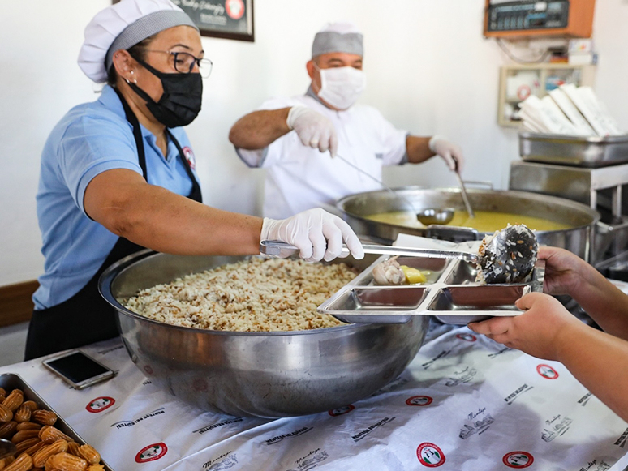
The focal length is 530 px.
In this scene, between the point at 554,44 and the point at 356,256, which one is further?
the point at 554,44

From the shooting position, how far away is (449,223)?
6.75ft

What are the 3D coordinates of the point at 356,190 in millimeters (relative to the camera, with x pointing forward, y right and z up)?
(2551, 205, 218)

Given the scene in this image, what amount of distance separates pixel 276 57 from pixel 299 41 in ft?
0.58

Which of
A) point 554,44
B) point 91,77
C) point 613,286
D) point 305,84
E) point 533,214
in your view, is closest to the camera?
point 613,286

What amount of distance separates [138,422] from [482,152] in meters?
3.55

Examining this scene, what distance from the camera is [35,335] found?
1.54 m

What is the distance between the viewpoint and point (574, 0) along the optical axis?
11.0 ft

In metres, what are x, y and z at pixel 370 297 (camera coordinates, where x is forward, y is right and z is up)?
(1.02, 0.11, -0.12)

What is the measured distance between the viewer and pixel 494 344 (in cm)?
133

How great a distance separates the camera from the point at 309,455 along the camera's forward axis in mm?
899

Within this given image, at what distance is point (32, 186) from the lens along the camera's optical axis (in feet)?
6.82

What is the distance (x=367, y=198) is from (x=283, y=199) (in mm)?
488

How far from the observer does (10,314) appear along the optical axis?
208cm

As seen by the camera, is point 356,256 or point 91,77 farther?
point 91,77

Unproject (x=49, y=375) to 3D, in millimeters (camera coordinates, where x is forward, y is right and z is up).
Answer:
(1167, -581, -309)

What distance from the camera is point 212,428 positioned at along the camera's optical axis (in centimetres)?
99

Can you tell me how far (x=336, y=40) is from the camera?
7.81 ft

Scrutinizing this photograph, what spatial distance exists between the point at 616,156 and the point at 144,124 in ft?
6.34

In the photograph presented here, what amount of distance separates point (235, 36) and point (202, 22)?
0.19 metres

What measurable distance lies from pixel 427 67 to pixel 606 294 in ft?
8.92

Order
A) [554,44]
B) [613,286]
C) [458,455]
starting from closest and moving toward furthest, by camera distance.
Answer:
1. [458,455]
2. [613,286]
3. [554,44]

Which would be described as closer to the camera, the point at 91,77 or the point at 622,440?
the point at 622,440
